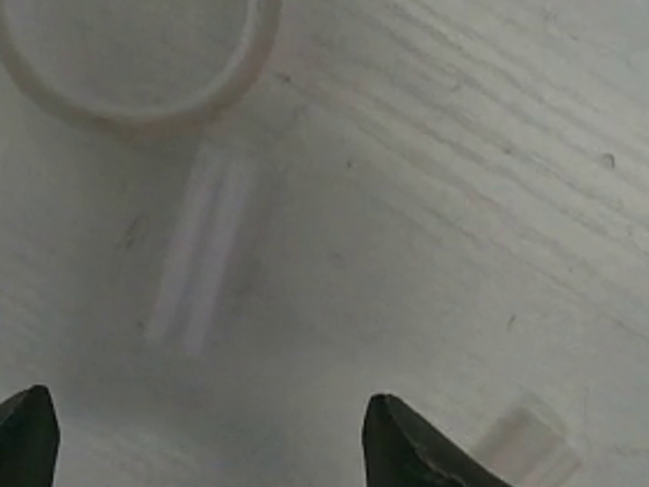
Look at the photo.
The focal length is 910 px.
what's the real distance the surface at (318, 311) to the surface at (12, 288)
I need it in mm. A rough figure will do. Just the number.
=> 62
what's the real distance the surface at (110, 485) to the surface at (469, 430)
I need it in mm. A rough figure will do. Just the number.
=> 77
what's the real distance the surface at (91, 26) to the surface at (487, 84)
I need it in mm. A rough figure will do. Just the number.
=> 74
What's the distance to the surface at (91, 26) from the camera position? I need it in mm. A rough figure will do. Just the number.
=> 168
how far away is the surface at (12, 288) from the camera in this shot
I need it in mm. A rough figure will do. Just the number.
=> 178
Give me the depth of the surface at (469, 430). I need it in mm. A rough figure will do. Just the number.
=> 189
